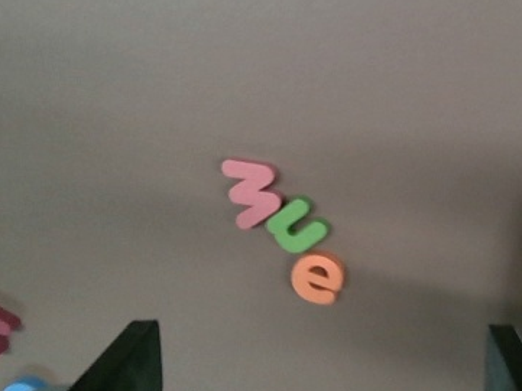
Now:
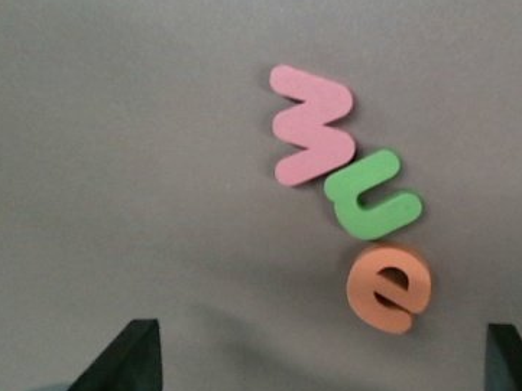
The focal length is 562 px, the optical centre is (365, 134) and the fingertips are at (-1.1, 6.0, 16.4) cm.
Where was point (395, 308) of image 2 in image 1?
[323, 289]
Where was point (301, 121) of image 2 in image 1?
[245, 191]
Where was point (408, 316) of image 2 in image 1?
[332, 293]
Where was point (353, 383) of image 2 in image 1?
[308, 337]
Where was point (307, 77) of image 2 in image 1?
[245, 164]
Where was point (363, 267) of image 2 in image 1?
[299, 268]
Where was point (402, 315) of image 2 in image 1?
[328, 293]
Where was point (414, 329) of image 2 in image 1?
[337, 300]
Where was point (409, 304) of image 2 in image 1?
[331, 286]
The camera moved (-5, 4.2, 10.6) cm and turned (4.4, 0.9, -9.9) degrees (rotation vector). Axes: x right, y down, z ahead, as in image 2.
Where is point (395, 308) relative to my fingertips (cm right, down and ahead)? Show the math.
Match in image 1: (323, 289)
Lens distortion: small
Without the rotation = (323, 289) rotated by (-4.4, -0.9, 9.9) degrees = (283, 326)
Parallax in x = 283 - 395 = -112 px
Pixels from centre = 283 - 365 = -82 px
Depth = (focal length * move right - pixels from centre * move ahead) / parallax = (562 * (-5) - (-82) * 10.6) / (-112) = (-2810 - (-869.2)) / (-112) = -1940.8 / (-112) = 17.3 cm
Right of the camera = (x - centre x) * depth / focal length = (395 - 365) * 17.3 / 562 = 0.9 cm
Down from the camera = (y - centre y) * depth / focal length = (308 - 134) * 17.3 / 562 = 5.4 cm
From the fingertips = (right, down, depth) - fingertips = (0.9, 5.4, 17.3) - (-1.1, 6.0, 16.4) = (2.0, -0.6, 0.9) cm
Between the fingers? maybe
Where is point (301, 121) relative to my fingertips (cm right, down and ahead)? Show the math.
Match in image 1: (245, 191)
Lens distortion: small
Without the rotation = (245, 191) rotated by (-4.4, -0.9, 9.9) degrees = (223, 212)
Parallax in y = 212 - 121 = 91 px
Pixels from centre = 212 - 134 = 78 px
Depth = (focal length * move down - pixels from centre * move ahead) / parallax = (562 * 4.2 - 78 * 10.6) / 91 = (2360.4 - 826.8) / 91 = 1533.6 / 91 = 16.9 cm
Right of the camera = (x - centre x) * depth / focal length = (301 - 365) * 16.9 / 562 = -1.9 cm
Down from the camera = (y - centre y) * depth / focal length = (121 - 134) * 16.9 / 562 = -0.4 cm
From the fingertips = (right, down, depth) - fingertips = (-1.9, -0.4, 16.9) - (-1.1, 6.0, 16.4) = (-0.8, -6.4, 0.5) cm
Between the fingers? no
